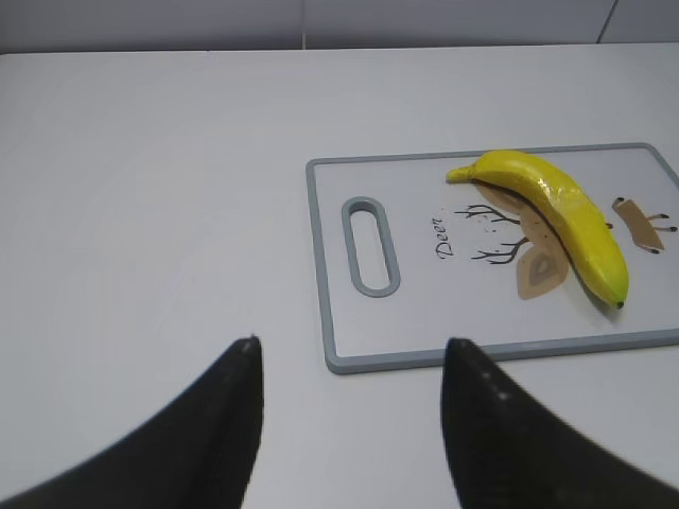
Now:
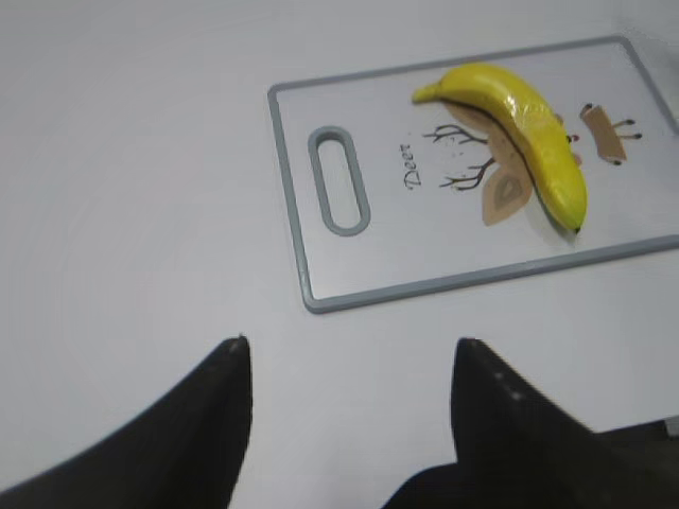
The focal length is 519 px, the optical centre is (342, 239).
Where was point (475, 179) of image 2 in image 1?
[509, 255]
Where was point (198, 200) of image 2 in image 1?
[227, 254]
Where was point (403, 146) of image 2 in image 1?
[435, 220]
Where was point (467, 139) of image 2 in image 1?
[499, 218]
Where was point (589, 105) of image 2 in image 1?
[621, 198]
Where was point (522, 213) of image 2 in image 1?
[560, 290]
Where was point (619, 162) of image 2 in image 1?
[656, 251]
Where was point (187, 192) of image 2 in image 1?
[217, 246]
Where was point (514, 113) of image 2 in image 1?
[548, 193]
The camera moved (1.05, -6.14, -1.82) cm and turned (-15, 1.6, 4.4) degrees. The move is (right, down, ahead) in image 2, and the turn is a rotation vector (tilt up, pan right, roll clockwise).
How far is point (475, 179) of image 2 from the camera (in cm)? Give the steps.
Match in image 1: (509, 255)
Lens distortion: small
With the camera's turn undone = (509, 255) rotated by (15, -1.6, -4.4) degrees = (493, 105)
Parallax in y = 105 - 179 = -74 px
Pixels from centre = 105 - 239 = -134 px
Depth = (focal length * move down - pixels from centre * move ahead) / parallax = (519 * (-6.14) - (-134) * (-1.82)) / (-74) = (-3186.66 - 243.88) / (-74) = -3430.54 / (-74) = 46.4 cm
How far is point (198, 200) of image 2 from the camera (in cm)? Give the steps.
Match in image 1: (227, 254)
Lens distortion: small
With the camera's turn undone = (227, 254) rotated by (15, -1.6, -4.4) degrees = (205, 125)
Parallax in y = 125 - 200 = -75 px
Pixels from centre = 125 - 239 = -114 px
Depth = (focal length * move down - pixels from centre * move ahead) / parallax = (519 * (-6.14) - (-114) * (-1.82)) / (-75) = (-3186.66 - 207.48) / (-75) = -3394.14 / (-75) = 45.3 cm
